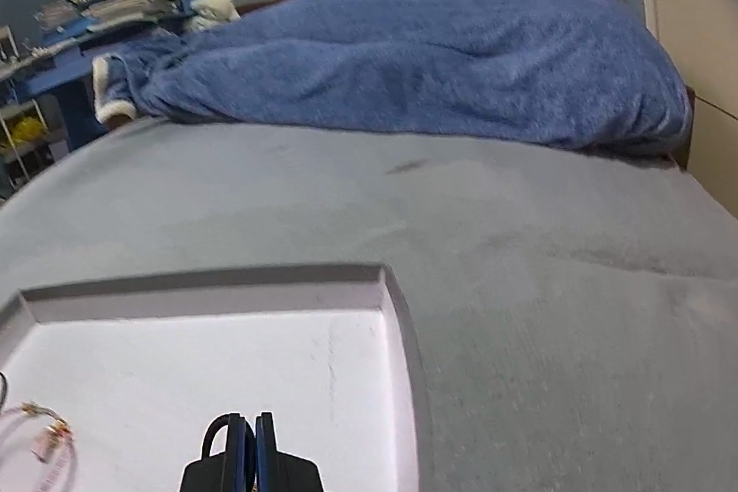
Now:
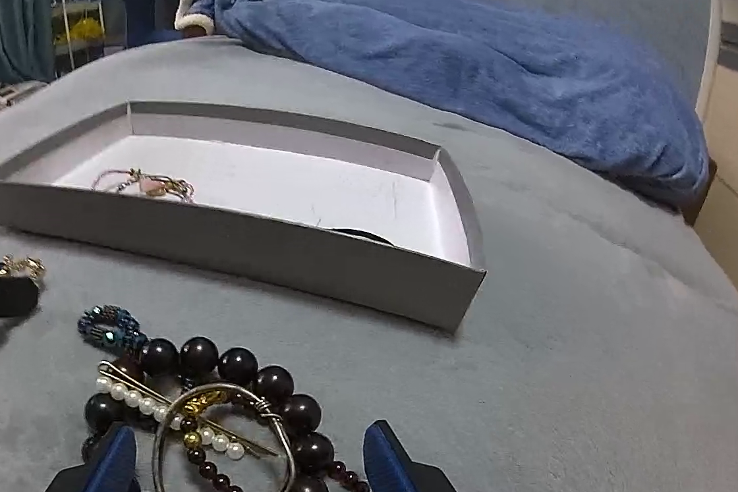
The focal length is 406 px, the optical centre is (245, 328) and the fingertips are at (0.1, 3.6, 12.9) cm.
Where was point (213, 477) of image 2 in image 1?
out of view
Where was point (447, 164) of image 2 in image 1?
[395, 293]
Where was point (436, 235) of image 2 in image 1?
[389, 427]
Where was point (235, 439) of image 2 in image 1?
out of view
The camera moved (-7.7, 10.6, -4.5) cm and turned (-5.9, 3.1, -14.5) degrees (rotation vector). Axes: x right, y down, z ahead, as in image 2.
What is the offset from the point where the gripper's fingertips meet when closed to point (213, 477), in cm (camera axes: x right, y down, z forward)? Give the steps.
In image 1: out of view, so can't triangulate
Estimated depth ≈ 11.9 cm
Right of the camera ≈ -1.0 cm
Down from the camera ≈ 4.6 cm
Offset = (right, down, depth) - fingertips = (-1.0, 4.6, 11.9) - (0.1, 3.6, 12.9) = (-1.1, 1.0, -1.0) cm
Between the fingers? yes
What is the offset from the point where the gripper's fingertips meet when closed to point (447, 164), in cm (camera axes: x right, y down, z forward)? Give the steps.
In image 1: (395, 293)
Lens distortion: too large to triangulate
Estimated depth ≈ 26.4 cm
Right of the camera ≈ 15.4 cm
Down from the camera ≈ -12.5 cm
Offset = (right, down, depth) - fingertips = (15.4, -12.5, 26.4) - (0.1, 3.6, 12.9) = (15.3, -16.1, 13.5) cm
Between the fingers? no
